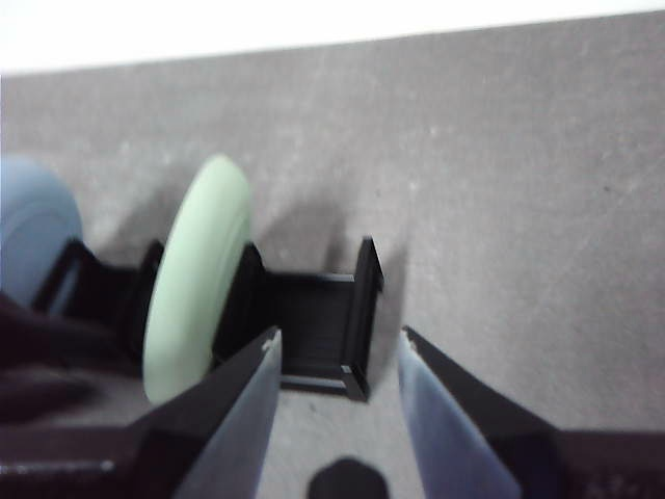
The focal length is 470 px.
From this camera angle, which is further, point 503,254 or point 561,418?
point 503,254

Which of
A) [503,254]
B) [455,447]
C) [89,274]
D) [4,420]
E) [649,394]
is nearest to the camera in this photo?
[455,447]

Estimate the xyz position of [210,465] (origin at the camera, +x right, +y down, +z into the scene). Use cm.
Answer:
(-2.1, 3.5, 7.7)

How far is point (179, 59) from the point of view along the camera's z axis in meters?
0.745

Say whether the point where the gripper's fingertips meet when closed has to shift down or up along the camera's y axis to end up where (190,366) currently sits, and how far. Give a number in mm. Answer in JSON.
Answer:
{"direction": "down", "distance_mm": 52}

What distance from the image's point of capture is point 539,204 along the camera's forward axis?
18.16 inches

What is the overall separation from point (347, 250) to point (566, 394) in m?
0.233

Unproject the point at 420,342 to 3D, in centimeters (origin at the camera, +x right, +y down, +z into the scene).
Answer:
(2.0, 2.3, 11.6)

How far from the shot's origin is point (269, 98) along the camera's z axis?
643mm

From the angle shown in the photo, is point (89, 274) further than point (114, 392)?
Yes

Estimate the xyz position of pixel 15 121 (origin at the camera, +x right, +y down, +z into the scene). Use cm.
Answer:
(-51.7, -20.2, 74.5)

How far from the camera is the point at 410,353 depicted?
11.3cm

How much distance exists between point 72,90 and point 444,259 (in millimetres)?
671

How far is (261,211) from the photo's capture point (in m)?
0.534

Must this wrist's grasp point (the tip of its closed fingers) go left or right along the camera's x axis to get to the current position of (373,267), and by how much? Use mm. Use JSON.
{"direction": "right", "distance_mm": 28}

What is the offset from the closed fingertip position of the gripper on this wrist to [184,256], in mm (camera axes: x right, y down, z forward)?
(-95, -25, 159)

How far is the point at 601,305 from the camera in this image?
0.396 m

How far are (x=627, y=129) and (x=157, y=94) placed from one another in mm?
620

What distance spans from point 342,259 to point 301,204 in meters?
0.092

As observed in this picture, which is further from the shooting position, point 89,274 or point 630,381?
point 89,274

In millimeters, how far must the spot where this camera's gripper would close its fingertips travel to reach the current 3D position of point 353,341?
224

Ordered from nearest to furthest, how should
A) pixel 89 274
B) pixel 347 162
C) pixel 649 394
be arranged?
pixel 649 394, pixel 89 274, pixel 347 162

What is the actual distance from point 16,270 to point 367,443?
0.335 metres

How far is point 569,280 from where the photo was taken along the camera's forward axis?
41.3 cm

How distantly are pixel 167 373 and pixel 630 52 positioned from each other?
596mm

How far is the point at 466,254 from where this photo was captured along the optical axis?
1.474ft

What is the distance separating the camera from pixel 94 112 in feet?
2.337
